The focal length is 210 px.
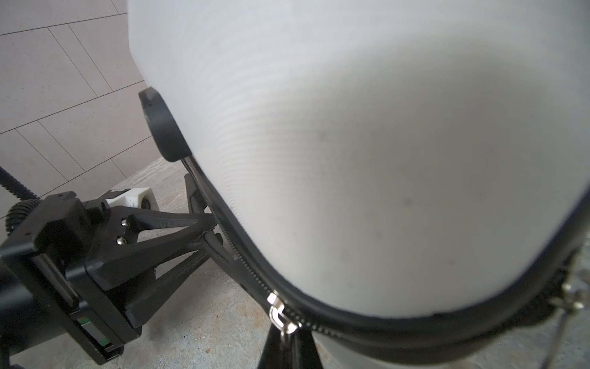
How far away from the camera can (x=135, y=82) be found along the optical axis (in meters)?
0.563

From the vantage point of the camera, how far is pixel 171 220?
17.5cm

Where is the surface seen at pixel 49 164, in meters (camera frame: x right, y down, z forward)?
(-0.527, -0.075, 0.464)

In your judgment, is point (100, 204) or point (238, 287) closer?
point (100, 204)

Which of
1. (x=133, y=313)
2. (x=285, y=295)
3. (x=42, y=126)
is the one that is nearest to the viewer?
(x=285, y=295)

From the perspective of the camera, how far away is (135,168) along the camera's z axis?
600 mm

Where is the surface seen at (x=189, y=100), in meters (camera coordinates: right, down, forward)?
(-0.031, -0.030, 0.067)

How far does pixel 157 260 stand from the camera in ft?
0.492

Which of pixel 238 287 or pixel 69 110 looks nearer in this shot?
pixel 238 287

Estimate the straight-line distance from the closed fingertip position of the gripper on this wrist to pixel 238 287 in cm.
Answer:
12.6

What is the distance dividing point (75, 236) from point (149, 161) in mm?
582

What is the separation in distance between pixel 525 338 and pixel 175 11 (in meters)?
0.231

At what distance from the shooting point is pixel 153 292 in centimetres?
15.1

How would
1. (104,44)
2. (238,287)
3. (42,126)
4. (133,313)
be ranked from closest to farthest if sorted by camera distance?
(133,313)
(238,287)
(42,126)
(104,44)

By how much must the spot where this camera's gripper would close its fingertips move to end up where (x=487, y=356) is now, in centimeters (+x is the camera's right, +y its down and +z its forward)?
(12.6, 3.9, 3.2)

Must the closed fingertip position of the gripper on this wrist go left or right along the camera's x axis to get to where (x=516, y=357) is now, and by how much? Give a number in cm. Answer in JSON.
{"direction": "right", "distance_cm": 14.0}

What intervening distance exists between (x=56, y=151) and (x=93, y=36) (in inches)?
10.47

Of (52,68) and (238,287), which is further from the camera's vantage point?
(52,68)

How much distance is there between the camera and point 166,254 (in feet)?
0.505

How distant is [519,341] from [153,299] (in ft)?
0.796

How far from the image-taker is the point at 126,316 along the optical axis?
145mm

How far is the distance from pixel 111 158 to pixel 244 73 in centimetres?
68.3

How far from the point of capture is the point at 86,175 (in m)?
0.520

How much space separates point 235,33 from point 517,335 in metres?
0.211

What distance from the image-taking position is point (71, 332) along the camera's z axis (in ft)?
0.432

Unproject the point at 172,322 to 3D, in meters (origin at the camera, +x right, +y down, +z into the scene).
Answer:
(-0.107, 0.110, 0.199)

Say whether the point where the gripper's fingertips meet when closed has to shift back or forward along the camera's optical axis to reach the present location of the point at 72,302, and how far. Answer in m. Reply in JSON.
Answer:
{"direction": "forward", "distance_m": 0.033}
